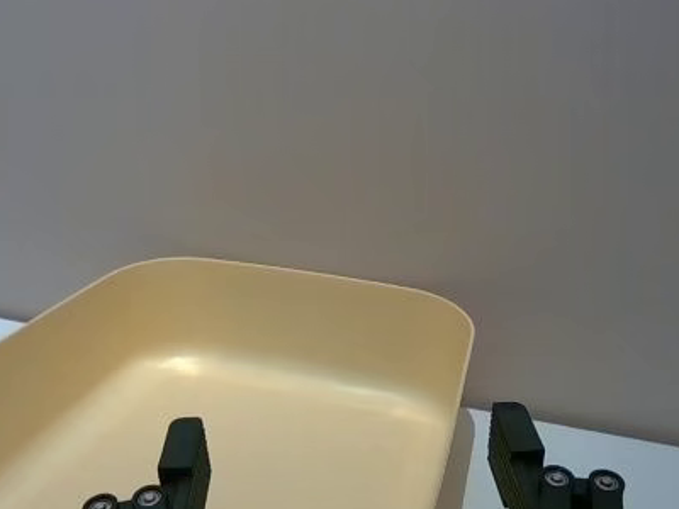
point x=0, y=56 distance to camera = 17.8 inches
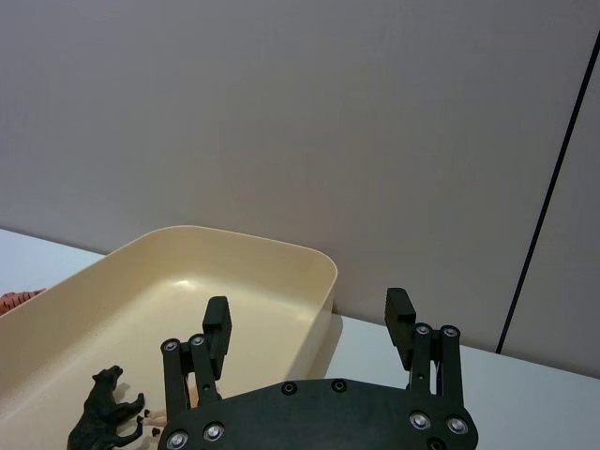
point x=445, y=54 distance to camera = 11.5 inches
